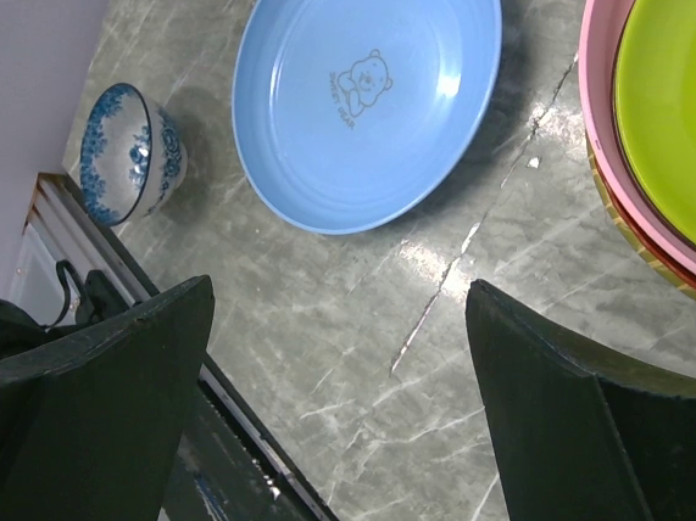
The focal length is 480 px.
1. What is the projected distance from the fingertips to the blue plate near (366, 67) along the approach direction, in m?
0.195
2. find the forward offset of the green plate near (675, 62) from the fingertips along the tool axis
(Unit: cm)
7.4
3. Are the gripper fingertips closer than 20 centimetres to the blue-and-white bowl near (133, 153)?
No.
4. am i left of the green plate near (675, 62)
Yes.
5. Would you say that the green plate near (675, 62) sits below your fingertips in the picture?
No.
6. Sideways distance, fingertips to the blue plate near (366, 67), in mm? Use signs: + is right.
+12
